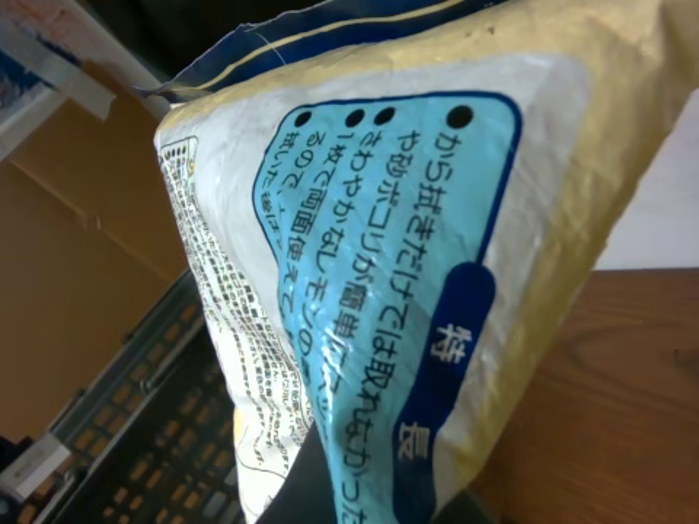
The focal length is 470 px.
**How far does the spot at pixel [436, 467] lie from the point of view of this shot in inches? Answer in JSON.**
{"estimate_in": 2.6}

**How far does the spot at pixel [66, 236] lie from the point of view of this shot in inches? Answer in JSON.**
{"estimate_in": 31.3}

**How far does the spot at pixel [650, 315] lie from the point of view of this shot in inches? Answer in JSON.**
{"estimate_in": 17.7}

